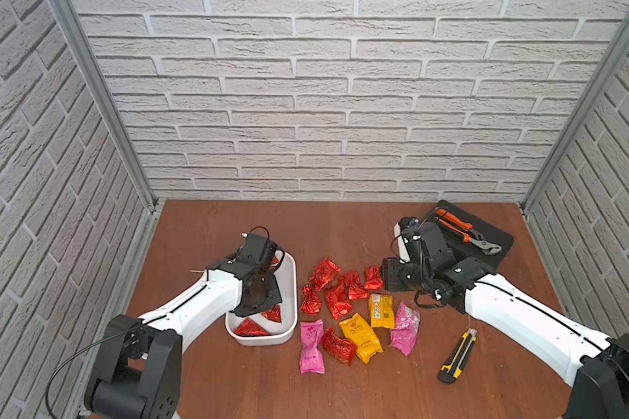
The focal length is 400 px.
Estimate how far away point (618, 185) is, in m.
0.90
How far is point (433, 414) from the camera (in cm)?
84.6
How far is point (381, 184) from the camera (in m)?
1.23
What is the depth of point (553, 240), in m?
1.15
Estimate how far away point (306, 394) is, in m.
0.87
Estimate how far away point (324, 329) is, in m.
0.92
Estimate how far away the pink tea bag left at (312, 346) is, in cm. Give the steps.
Endpoints: (312, 320), (312, 372)
Physical size ≈ 11.5 cm
Size in the image = 372 - 320 = 52 px
Distance = focal length * physical size / size in the image = 400 * 11.5 / 52 = 88.5 cm
